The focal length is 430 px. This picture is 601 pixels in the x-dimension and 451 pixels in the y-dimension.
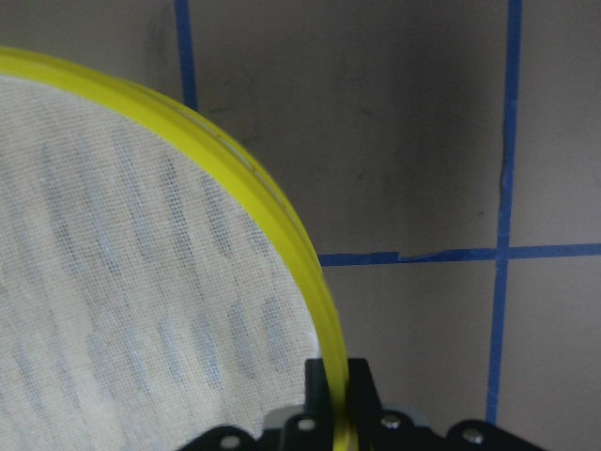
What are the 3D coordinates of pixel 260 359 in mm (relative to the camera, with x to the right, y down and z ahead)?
(-17, 51, 161)

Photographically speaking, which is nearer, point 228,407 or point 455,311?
point 228,407

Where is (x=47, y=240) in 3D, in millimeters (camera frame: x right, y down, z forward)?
(-95, 6, 159)

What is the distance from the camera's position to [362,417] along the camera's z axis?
120mm

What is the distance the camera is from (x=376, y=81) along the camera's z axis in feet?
1.044

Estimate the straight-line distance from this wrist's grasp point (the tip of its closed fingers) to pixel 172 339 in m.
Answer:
0.065

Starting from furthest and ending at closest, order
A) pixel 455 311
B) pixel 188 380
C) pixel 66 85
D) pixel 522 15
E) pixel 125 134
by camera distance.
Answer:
pixel 455 311 → pixel 522 15 → pixel 188 380 → pixel 125 134 → pixel 66 85

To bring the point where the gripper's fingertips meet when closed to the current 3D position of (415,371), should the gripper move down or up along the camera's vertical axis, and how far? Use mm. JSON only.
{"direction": "down", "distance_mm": 68}

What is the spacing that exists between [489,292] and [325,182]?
0.164 meters

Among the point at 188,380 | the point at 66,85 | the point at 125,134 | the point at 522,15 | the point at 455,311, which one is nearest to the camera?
the point at 66,85

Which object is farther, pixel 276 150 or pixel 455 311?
pixel 455 311

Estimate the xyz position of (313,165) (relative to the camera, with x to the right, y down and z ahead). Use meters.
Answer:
(0.005, -0.043, 0.332)

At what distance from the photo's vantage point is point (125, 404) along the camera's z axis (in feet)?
0.572

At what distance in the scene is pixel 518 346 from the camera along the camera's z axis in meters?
0.368

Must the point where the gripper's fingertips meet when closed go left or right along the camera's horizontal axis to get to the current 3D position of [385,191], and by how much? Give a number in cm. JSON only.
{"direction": "right", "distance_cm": 5.1}

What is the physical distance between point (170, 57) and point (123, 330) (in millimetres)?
219

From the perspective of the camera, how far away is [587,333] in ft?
1.201

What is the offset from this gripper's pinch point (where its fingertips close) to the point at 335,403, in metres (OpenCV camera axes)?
(-0.001, -0.002, -0.021)

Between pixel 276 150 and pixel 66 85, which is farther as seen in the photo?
pixel 276 150

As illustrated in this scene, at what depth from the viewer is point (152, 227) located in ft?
0.518

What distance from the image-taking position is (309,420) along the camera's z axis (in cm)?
11.3

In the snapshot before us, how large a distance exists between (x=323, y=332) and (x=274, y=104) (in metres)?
0.228

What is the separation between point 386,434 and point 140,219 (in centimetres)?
10.9

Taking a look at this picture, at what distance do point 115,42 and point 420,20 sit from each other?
0.719 ft

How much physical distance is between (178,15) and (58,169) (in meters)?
0.201

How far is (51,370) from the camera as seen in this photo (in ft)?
0.560

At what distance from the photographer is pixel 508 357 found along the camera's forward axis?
37.1 cm
